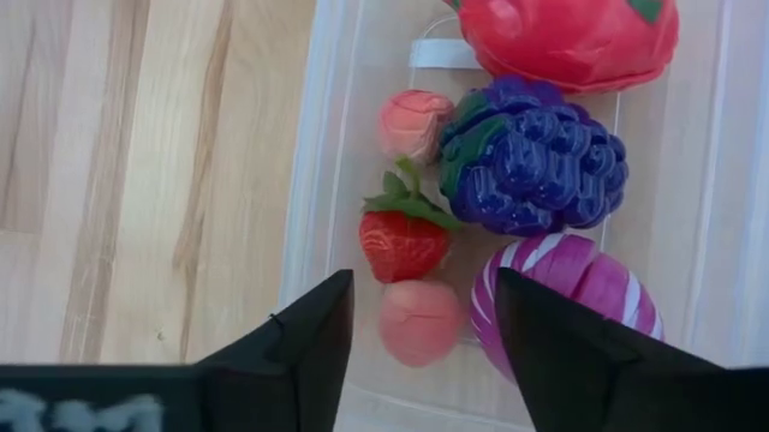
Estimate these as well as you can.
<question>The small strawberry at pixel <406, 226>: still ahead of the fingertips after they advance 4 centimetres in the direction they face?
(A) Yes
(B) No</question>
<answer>B</answer>
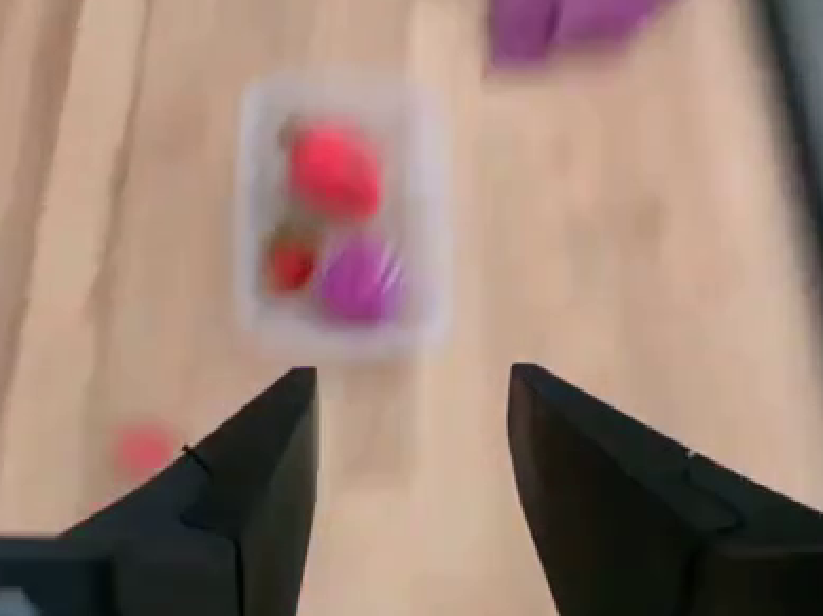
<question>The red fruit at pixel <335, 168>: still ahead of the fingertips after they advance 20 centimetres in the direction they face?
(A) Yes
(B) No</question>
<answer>A</answer>
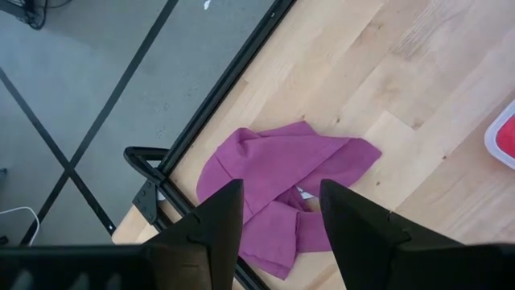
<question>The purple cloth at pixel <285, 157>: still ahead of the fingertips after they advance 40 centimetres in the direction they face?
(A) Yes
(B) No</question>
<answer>B</answer>
